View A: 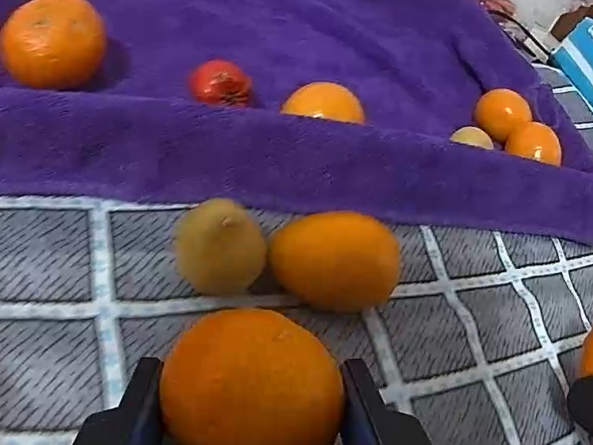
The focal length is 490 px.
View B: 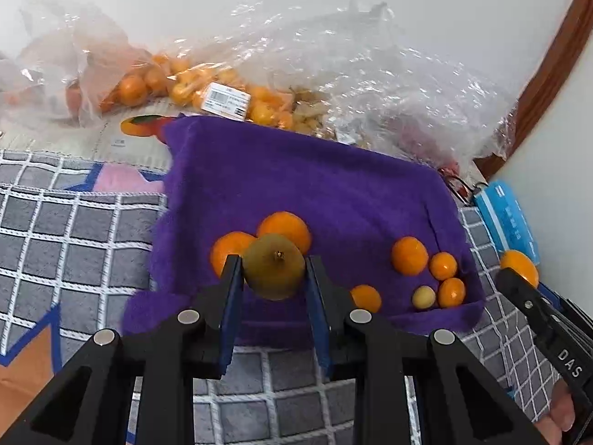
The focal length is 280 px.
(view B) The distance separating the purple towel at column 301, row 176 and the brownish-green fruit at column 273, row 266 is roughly twenty-one centimetres.
